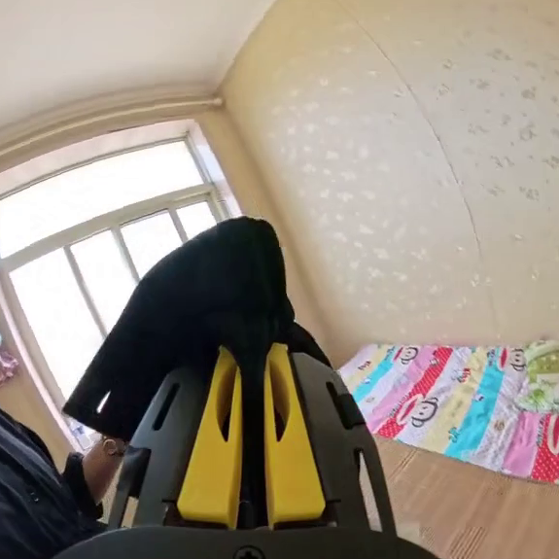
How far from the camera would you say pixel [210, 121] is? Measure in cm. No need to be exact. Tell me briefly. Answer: Pixel [210, 121] sits 225 centimeters from the camera.
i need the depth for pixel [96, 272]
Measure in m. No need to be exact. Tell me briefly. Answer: The camera is separated from pixel [96, 272] by 1.75 meters.
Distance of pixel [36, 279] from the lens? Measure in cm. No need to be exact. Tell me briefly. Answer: In this image, the depth of pixel [36, 279] is roughly 149 centimeters.
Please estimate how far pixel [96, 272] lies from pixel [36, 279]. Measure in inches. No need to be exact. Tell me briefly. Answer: As the crow flies, pixel [96, 272] to pixel [36, 279] is 19 inches.
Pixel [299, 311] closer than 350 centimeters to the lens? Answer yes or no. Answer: Yes
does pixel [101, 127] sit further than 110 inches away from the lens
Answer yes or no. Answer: No
